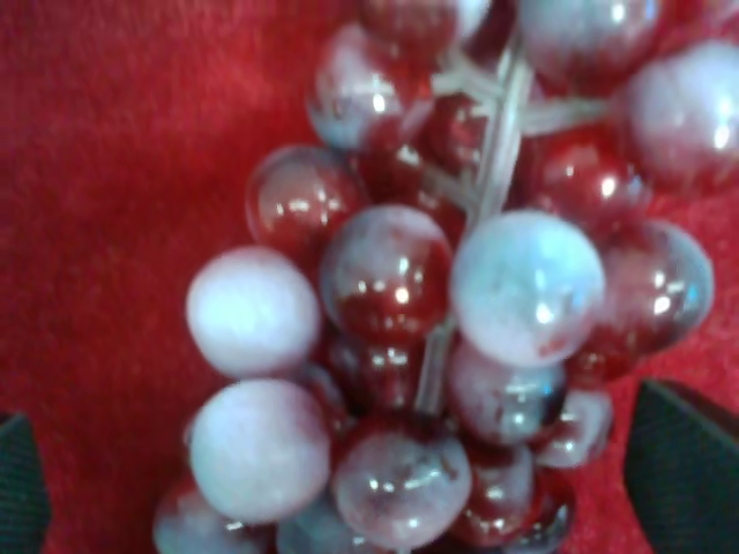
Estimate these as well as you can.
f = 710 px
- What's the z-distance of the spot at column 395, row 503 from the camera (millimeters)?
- The spot at column 395, row 503 is at a depth of 95 millimeters.
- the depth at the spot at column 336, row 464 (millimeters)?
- Measured from the camera, the spot at column 336, row 464 is 100 millimeters away.
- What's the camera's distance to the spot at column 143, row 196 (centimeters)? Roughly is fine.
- From the lens, the spot at column 143, row 196 is about 14 centimeters away.
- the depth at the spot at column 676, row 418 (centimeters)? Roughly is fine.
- Looking through the camera, the spot at column 676, row 418 is about 10 centimeters away.
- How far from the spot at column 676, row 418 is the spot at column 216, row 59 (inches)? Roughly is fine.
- Measured in 3D, the distance from the spot at column 216, row 59 to the spot at column 676, row 418 is 4 inches.
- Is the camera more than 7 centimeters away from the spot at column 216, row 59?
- Yes.
